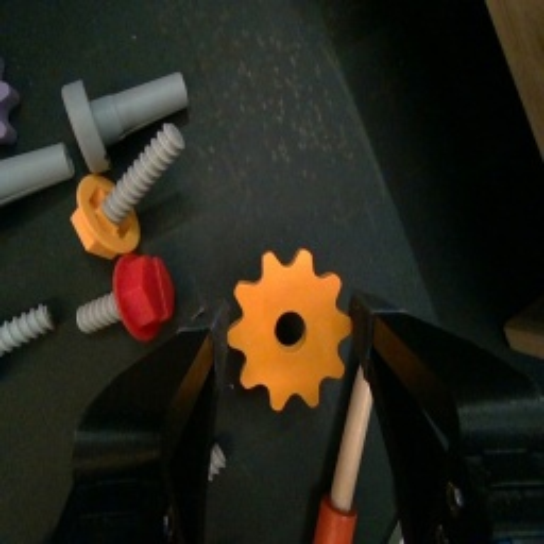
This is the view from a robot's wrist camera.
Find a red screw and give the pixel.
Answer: 139,296
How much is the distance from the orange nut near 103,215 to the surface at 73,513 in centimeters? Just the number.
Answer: 12.0
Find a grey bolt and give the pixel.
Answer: 120,105
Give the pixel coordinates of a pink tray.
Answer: not in frame
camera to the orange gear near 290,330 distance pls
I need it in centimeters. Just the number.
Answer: 17.9
